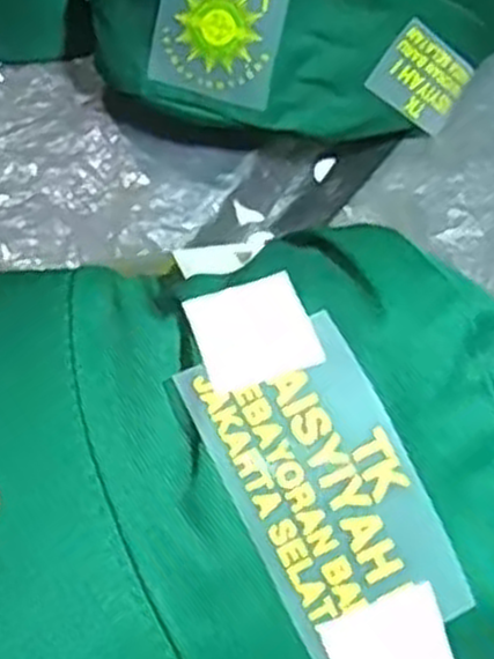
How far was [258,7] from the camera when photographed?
0.392 metres

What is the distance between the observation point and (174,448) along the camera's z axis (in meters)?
0.191

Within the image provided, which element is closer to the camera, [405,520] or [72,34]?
[405,520]

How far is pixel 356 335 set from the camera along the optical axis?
199 millimetres

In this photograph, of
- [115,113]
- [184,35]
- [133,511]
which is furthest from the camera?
[115,113]

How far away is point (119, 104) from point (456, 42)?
162 mm

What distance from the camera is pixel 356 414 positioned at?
19.4cm

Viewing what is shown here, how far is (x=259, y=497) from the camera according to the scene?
190 mm

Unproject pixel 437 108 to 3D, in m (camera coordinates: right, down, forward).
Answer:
(0.091, -0.106, 0.445)

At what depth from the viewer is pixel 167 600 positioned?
18.5cm

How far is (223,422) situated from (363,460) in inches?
1.16

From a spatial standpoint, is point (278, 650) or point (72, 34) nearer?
point (278, 650)

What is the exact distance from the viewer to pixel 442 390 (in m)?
0.202

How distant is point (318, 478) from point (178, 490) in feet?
0.094

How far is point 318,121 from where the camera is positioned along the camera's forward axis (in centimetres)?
42.5

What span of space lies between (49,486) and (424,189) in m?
0.310

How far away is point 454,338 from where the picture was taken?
0.203 meters

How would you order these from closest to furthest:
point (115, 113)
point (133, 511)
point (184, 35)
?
1. point (133, 511)
2. point (184, 35)
3. point (115, 113)

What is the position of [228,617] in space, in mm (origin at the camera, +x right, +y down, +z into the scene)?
(-4, 58, 187)

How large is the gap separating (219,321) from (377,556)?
0.191 feet

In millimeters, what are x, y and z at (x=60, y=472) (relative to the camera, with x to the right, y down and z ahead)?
(-38, 29, 189)

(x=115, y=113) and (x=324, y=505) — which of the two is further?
(x=115, y=113)

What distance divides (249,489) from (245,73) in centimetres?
26.0
